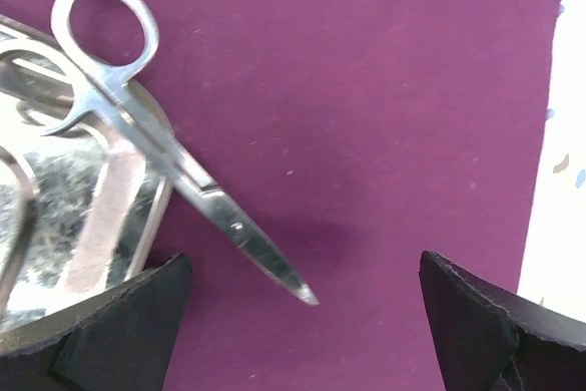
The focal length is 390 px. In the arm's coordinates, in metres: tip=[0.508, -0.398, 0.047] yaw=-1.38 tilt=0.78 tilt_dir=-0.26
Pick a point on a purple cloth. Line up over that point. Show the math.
Purple cloth: at (359, 92)
Going straight down, the gripper lands at: (285, 244)
Gap right in the picture ≈ 0.034 m
Gap up in the picture ≈ 0.066 m
Picture right, in the arm's axes = (cos(yaw), sin(yaw)) = (cos(-1.38), sin(-1.38)) = (0.190, -0.982)
Picture up, in the arm's axes = (-sin(yaw), cos(yaw)) = (0.982, 0.190)
Move = gap right * picture right + gap up * picture up = 0.034 * (0.190, -0.982) + 0.066 * (0.982, 0.190) = (0.071, -0.021) m
Goal = tip + move = (0.508, -0.398) + (0.071, -0.021) = (0.579, -0.419) m
Distance to move = sqrt(0.071^2 + (-0.021)^2) = 0.074 m
Lined up already (within 0.02 m)? 0.074 >= 0.02, so no
